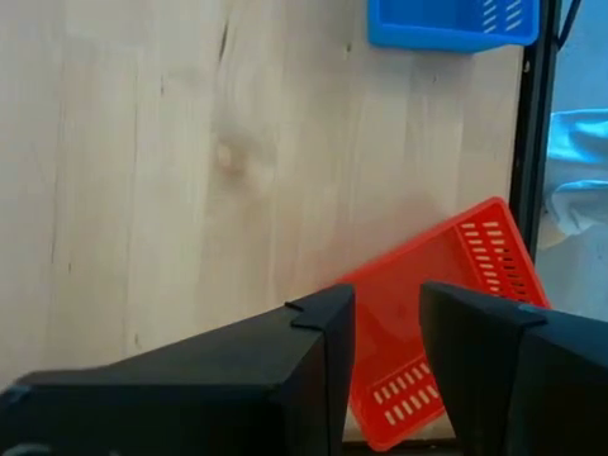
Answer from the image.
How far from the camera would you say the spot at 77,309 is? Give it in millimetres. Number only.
283

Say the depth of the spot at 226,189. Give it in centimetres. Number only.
29.5

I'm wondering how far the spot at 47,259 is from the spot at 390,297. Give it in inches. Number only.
9.4

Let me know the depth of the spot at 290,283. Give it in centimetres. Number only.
30.9

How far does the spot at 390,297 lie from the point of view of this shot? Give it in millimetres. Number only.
321

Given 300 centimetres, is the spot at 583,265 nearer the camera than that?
yep

